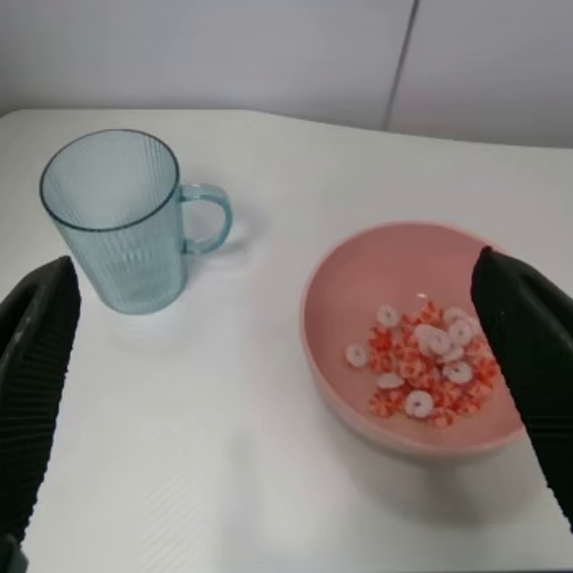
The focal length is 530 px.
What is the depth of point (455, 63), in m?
0.461
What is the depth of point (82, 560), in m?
0.306
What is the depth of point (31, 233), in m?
0.441
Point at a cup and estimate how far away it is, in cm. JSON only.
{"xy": [115, 195], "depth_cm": 38.0}
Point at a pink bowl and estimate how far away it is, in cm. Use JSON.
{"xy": [398, 261], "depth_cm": 36.0}
